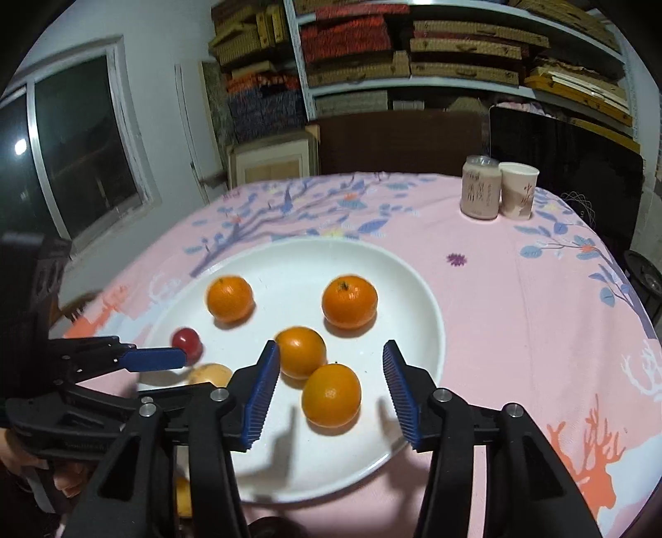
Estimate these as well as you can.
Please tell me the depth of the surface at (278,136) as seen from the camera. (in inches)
50.3 inches
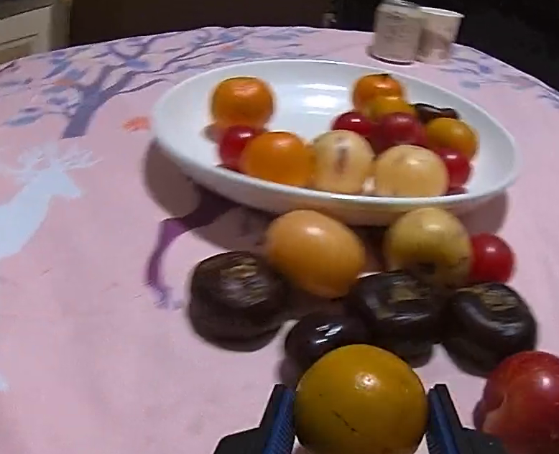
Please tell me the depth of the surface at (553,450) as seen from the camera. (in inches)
4.3 inches
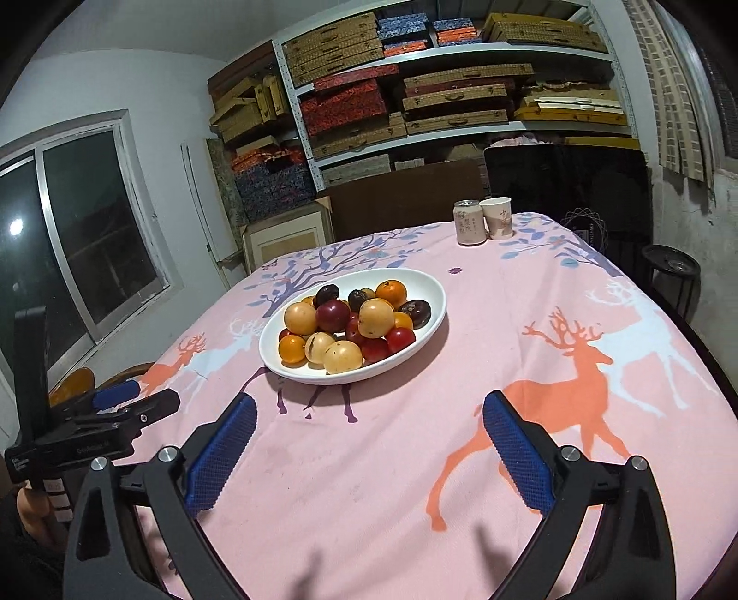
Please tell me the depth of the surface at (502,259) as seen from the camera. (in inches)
18.6 inches
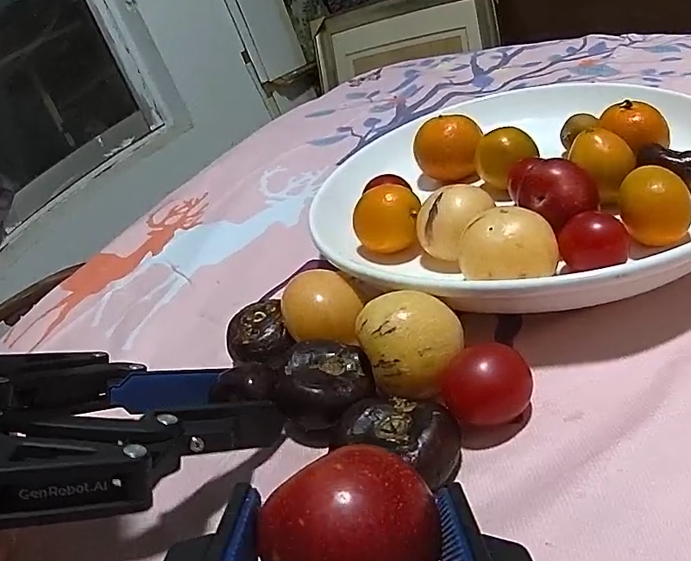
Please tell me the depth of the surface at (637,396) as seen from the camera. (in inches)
6.4 inches
